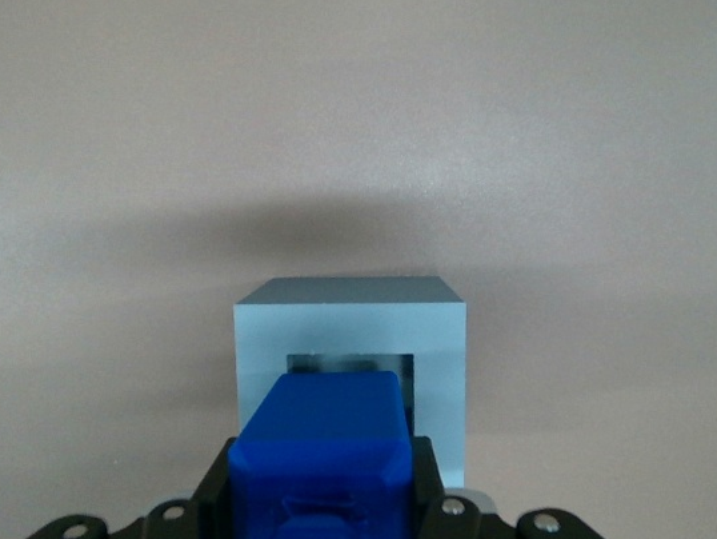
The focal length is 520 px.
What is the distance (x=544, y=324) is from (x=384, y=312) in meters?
0.122

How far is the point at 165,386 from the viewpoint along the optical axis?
29.0 centimetres

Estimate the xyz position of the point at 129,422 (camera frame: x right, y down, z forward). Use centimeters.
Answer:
(-13.0, 8.7, 29.2)

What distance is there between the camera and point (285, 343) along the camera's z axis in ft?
0.672

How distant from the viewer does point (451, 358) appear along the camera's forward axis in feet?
0.674

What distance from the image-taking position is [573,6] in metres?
0.266

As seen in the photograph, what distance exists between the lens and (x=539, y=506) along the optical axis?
11.49 inches

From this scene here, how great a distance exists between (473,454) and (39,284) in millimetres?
262

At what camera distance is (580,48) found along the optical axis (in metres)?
0.268

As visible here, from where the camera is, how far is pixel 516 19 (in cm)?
26.7

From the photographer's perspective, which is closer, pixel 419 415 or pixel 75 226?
pixel 419 415

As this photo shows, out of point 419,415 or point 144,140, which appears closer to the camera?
point 419,415

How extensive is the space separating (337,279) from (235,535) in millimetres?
160

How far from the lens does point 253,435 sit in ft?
0.436

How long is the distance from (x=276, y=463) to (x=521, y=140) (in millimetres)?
217

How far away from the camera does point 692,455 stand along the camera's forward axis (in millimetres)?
287

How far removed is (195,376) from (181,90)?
6.17 inches

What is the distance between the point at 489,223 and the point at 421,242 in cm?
3.8

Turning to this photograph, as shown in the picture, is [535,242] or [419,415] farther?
[535,242]

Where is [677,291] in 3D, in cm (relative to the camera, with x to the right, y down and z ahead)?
(17.6, 1.2, 27.9)

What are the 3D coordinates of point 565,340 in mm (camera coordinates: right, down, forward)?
(115, 40, 283)
